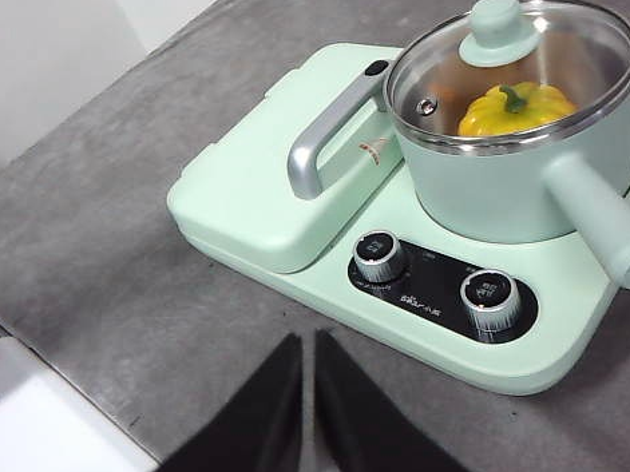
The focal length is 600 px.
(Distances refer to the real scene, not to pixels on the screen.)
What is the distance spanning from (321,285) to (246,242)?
66mm

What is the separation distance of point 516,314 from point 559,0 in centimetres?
21.4

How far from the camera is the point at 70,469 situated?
0.468m

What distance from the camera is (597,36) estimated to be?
384 mm

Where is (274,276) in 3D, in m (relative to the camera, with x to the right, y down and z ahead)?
(-0.030, 0.030, 0.457)

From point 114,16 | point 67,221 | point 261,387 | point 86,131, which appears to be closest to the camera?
point 261,387

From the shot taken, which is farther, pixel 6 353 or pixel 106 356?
pixel 6 353

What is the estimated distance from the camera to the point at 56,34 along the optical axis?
1426 mm

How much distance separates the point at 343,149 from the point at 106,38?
127.1cm

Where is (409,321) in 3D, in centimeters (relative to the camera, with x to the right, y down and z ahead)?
(6.1, 5.5, 39.0)

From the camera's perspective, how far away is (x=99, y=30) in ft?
4.900

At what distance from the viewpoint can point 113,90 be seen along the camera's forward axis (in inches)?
36.43

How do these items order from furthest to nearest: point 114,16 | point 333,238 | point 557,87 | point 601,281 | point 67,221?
1. point 114,16
2. point 67,221
3. point 333,238
4. point 557,87
5. point 601,281

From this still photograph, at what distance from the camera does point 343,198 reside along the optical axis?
455mm

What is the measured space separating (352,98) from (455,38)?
89 mm

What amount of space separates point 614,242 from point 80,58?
4.806ft

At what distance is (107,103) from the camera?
897 millimetres

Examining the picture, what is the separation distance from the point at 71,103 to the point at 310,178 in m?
1.266

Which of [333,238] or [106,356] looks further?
[106,356]

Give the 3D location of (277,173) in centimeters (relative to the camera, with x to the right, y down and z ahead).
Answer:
(-3.0, -5.1, 48.4)

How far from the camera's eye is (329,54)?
58.9cm

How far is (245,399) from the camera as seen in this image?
0.095 m

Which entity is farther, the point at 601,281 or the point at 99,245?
the point at 99,245
